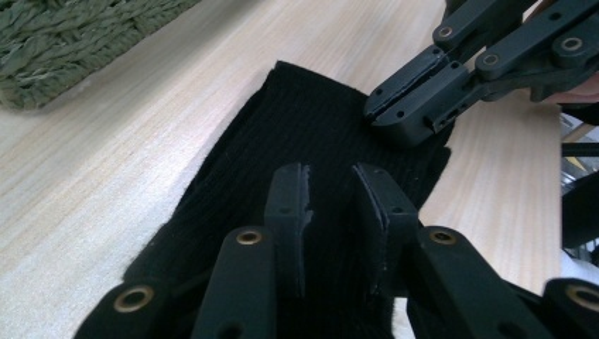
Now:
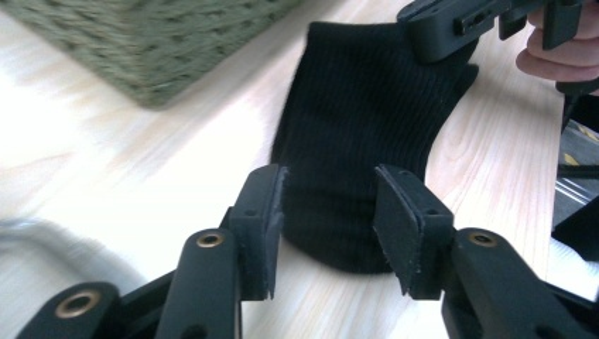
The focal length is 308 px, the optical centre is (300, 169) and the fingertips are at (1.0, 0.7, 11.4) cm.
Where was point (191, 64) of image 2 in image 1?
[86, 45]
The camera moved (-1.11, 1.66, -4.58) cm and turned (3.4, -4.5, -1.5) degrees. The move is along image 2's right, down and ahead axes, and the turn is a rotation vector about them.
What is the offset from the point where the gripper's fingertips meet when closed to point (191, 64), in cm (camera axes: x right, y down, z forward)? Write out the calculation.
Match in image 1: (86, 45)
Lens distortion: small
Without the rotation = (86, 45) rotated by (-3.4, 4.5, 1.5) degrees = (127, 66)
Disparity in x = 127 - 191 = -64 px
Pixels from centre = 127 - 300 = -173 px
Depth = (focal length * move right - pixels from centre * move ahead) / disparity = (308 * (-1.11) - (-173) * (-4.58)) / (-64) = (-341.88 - 792.34) / (-64) = -1134.22 / (-64) = 17.7 cm
Right of the camera = (x - centre x) * depth / focal length = (191 - 300) * 17.7 / 308 = -6.3 cm
Down from the camera = (y - centre y) * depth / focal length = (64 - 169) * 17.7 / 308 = -6.0 cm
From the fingertips = (right, down, depth) - fingertips = (-6.3, -6.0, 17.7) - (1.0, 0.7, 11.4) = (-7.3, -6.7, 6.3) cm
If I closed now, would that point be between the fingertips? no
